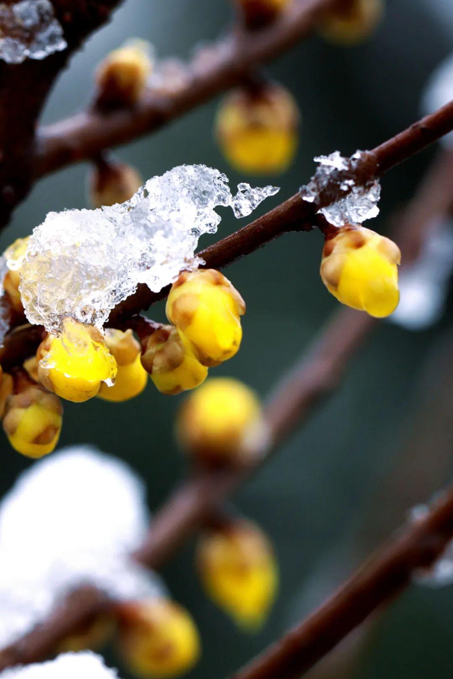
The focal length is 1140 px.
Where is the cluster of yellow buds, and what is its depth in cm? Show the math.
Location: (194, 331)
Edges: (162, 391), (224, 277)
Size in the image = √((224 − 162)² + (391 − 277)²) = 130 px
True size ≈ 1.4 cm
Distance from the camera = focal length × true size ÷ size in the image = 1140 × 1.4 ÷ 130 = 12.3 cm
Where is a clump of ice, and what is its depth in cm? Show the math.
Location: (123, 244)
Edges: (22, 299), (274, 187)
Size in the image = √((274 − 22)² + (299 − 187)²) = 276 px
True size ≈ 3.1 cm
Distance from the camera = focal length × true size ÷ size in the image = 1140 × 3.1 ÷ 276 = 12.8 cm
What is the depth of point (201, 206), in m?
0.13
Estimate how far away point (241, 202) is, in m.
0.13
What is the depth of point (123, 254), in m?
0.13
